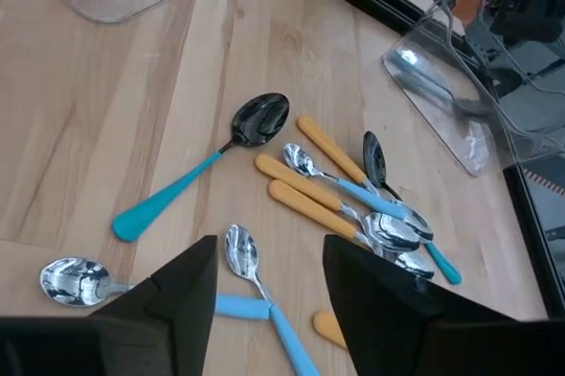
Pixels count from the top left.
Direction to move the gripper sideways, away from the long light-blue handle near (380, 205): left.
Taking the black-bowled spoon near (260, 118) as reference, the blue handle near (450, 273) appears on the right side in the photo.
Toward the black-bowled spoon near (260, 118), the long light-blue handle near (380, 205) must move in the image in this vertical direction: up.
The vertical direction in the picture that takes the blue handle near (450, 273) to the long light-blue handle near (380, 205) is up.
